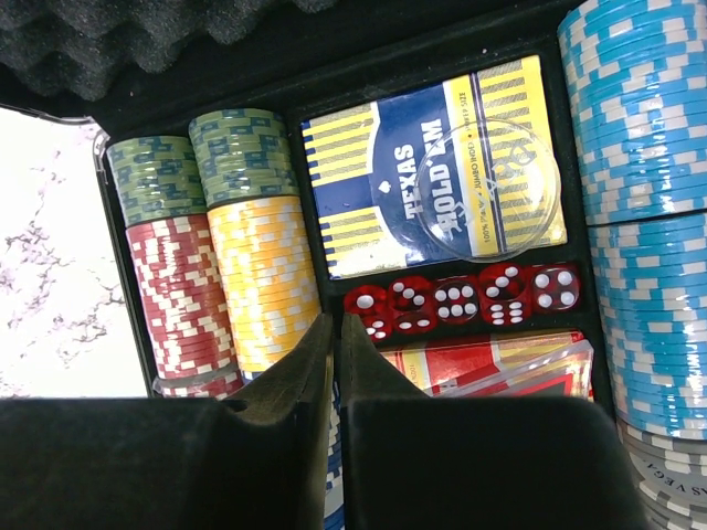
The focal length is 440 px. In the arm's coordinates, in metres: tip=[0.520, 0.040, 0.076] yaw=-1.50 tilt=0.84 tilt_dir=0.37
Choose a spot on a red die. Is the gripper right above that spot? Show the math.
Red die: pixel (556, 284)
Where the gripper would land: (364, 309)
Gap right in the picture ≈ 0.072 m
Gap up in the picture ≈ 0.012 m
Picture right, in the arm's axes = (cos(yaw), sin(yaw)) = (cos(-1.50), sin(-1.50)) = (0.071, -0.997)
Picture up, in the arm's axes = (-sin(yaw), cos(yaw)) = (0.997, 0.071)
Move = gap right × picture right + gap up × picture up = 0.072 × (0.071, -0.997) + 0.012 × (0.997, 0.071) = (0.017, -0.071) m
Target = tip + move = (0.520, 0.040) + (0.017, -0.071) = (0.537, -0.031) m
Length of the move = √(0.017² + (-0.071)²) = 0.073 m
Lined up (within 0.02 m)? 0.073 ≥ 0.02, so no
